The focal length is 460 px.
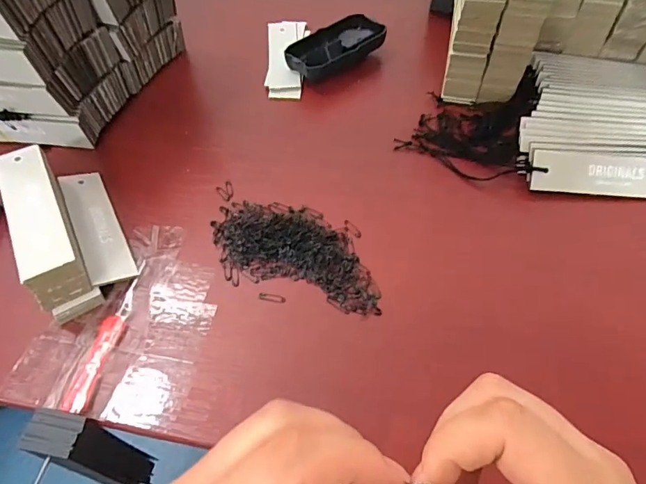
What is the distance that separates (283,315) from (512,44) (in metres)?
0.300

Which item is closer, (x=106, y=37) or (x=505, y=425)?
(x=505, y=425)

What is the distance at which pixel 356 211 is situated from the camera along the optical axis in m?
0.371

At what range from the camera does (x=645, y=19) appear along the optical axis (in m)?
0.397

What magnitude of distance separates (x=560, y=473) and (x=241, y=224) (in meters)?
0.274

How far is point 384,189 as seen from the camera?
386 mm

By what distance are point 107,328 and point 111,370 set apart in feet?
0.103

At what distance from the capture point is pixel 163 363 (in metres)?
0.301

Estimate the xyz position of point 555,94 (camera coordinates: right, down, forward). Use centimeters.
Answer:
(20.7, -13.2, 41.2)

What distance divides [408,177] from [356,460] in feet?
0.917

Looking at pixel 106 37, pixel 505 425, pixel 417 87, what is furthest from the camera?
pixel 417 87

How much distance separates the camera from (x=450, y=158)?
399 millimetres

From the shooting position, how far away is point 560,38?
1.408ft

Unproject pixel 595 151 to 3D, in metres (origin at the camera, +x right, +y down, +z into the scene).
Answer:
(0.222, -0.074, 0.376)

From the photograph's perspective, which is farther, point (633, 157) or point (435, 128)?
point (435, 128)

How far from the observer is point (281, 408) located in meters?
0.165

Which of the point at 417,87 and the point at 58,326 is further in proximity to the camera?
the point at 417,87

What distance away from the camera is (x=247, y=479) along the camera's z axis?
14.6cm

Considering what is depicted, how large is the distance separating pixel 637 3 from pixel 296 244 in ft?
1.156

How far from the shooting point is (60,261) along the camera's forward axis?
28.8 cm

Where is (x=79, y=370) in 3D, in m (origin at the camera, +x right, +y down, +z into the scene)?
(-0.156, 0.082, 0.296)

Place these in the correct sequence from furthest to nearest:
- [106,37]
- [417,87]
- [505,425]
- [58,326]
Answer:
[417,87] → [106,37] → [58,326] → [505,425]

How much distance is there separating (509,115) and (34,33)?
38.8 cm
